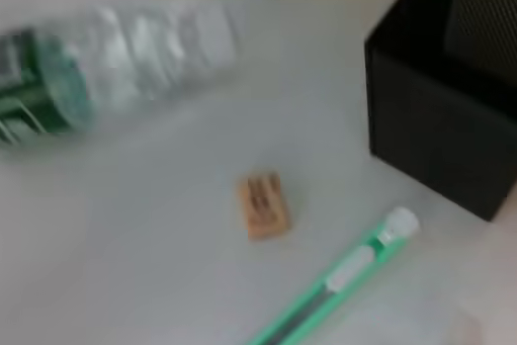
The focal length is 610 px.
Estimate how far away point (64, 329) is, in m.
0.311
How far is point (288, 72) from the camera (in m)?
0.350
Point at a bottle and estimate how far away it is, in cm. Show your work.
Location: (79, 72)
Opposite edges: (78, 15), (104, 123)
Size in the image = √((104 - 78)² + (123 - 15)²) = 111 px
Real size ≈ 6.1 cm
Distance from the camera = focal length · real size / size in the image = 610 · 6.1 / 111 = 33.5 cm
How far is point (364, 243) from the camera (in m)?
0.296
